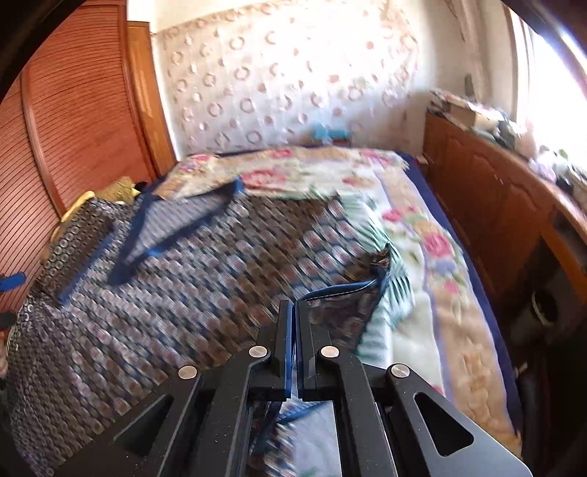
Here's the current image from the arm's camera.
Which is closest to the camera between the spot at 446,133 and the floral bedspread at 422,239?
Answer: floral bedspread at 422,239
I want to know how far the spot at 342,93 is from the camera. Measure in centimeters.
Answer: 143.3
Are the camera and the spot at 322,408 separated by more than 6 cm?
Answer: yes
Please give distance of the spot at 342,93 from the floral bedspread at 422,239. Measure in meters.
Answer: 1.427
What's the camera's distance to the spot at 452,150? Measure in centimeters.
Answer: 114.3
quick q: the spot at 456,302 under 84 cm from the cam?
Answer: yes
